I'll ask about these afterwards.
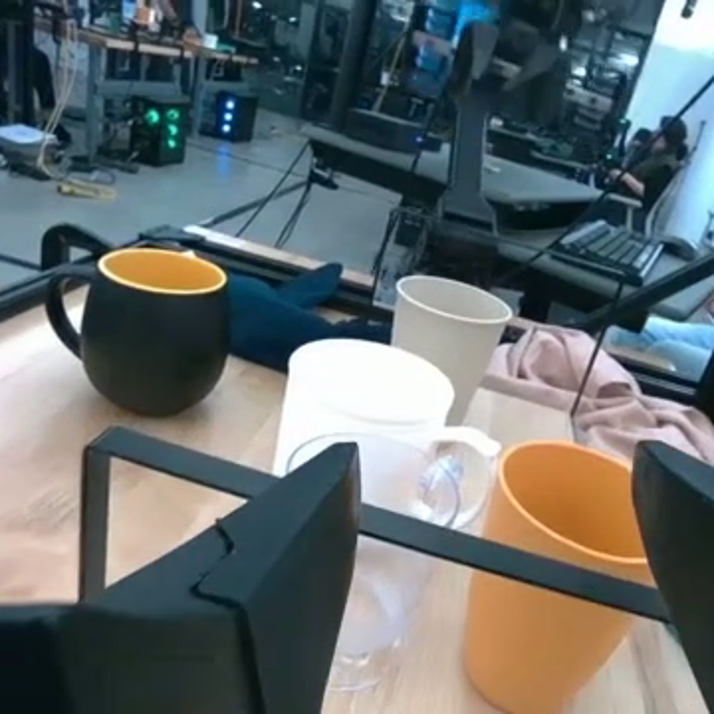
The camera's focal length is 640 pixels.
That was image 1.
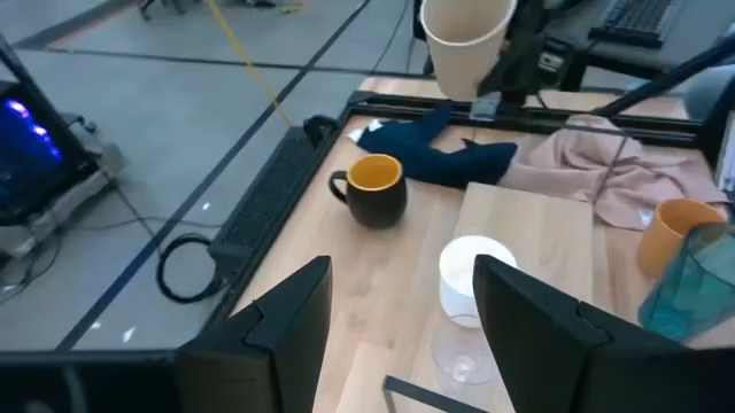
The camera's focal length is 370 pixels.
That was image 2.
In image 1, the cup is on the right.
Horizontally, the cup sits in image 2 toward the right.
